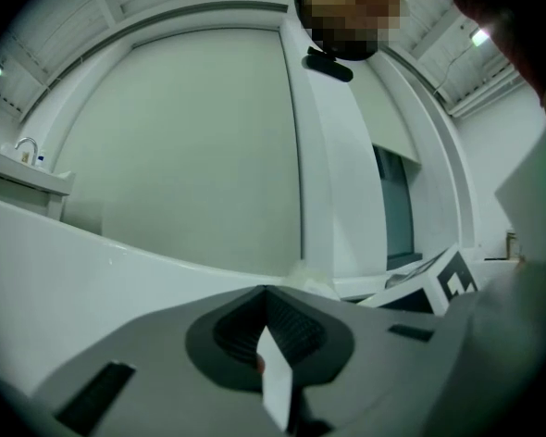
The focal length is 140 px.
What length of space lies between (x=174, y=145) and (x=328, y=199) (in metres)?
0.639

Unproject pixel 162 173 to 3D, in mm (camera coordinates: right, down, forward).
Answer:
(-440, -181, 454)

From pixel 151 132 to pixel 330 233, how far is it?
85.7 cm

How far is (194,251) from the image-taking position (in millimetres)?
444

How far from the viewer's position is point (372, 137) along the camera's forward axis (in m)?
0.686

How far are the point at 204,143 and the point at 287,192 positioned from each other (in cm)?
40.0

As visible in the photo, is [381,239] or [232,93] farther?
[232,93]

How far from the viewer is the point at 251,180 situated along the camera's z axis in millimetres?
523

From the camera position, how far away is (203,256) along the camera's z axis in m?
0.448

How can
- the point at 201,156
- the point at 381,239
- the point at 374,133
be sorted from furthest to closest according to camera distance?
the point at 374,133 → the point at 201,156 → the point at 381,239

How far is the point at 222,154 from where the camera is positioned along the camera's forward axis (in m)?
0.515

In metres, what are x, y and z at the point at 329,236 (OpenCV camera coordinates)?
(0.158, 0.050, 0.373)

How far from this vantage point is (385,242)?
0.387 metres

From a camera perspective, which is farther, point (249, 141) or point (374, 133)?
point (374, 133)

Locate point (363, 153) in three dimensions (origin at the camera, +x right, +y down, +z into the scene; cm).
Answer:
(32.3, -23.3, 42.6)

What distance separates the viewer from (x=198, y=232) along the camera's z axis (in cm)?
45.6

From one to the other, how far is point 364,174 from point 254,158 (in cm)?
41.2

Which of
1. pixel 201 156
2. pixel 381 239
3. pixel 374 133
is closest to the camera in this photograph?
pixel 381 239

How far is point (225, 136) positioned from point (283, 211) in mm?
406

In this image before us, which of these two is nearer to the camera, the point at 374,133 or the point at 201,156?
the point at 201,156

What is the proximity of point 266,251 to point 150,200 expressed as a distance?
0.489 m

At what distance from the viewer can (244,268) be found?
0.470 m

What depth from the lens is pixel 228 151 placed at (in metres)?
0.522
